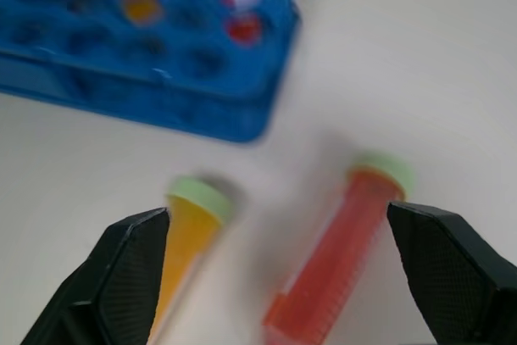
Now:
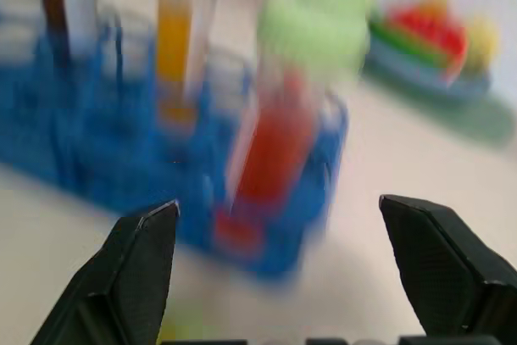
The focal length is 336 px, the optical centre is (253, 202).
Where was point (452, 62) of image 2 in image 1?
out of view
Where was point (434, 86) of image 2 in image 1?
out of view
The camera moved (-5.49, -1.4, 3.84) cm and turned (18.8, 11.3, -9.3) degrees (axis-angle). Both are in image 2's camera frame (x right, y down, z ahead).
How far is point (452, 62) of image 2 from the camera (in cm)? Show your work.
Same point in image 1: out of view, so can't triangulate
Depth by eye ≈ 39.6 cm
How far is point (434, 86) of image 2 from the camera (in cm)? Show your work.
Same point in image 1: out of view, so can't triangulate
Depth by eye ≈ 38.9 cm
